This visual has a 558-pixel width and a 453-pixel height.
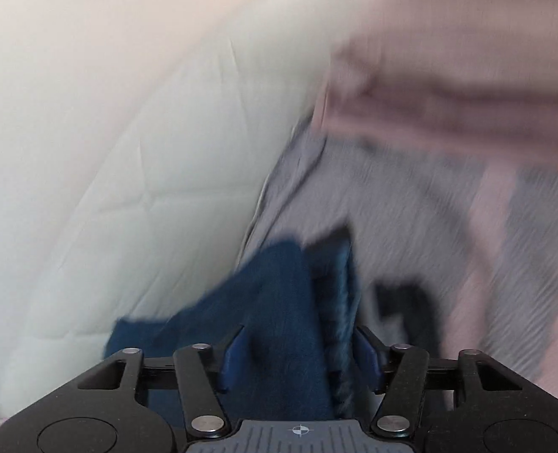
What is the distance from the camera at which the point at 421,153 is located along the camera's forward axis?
308 mm

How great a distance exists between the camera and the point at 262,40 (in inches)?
17.38

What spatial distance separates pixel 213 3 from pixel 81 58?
0.285 metres

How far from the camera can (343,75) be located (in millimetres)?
352

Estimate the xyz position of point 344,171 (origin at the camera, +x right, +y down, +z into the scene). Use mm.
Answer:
(78, -68, 378)

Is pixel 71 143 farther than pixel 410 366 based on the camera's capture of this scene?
Yes

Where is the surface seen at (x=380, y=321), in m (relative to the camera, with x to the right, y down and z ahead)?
(0.087, 0.081, 0.253)

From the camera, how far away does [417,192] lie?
0.286m

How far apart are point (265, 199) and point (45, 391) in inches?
17.63

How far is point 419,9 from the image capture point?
9.36 inches

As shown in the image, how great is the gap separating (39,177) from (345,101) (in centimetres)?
50.6

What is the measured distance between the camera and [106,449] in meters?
0.041

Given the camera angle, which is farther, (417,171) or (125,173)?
(125,173)

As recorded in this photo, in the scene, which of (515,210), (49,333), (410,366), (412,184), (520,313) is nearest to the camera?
(410,366)

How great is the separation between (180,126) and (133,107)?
6.91 inches

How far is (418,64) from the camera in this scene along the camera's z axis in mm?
262

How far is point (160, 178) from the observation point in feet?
1.302

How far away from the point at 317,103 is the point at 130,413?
17.57 inches

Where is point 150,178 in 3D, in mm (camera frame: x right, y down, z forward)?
(-170, -67, 395)

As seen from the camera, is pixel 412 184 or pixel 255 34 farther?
pixel 255 34

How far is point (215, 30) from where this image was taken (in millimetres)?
550

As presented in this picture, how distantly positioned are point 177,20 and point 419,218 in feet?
1.874

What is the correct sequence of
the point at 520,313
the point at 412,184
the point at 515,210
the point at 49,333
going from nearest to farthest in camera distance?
the point at 520,313
the point at 515,210
the point at 412,184
the point at 49,333
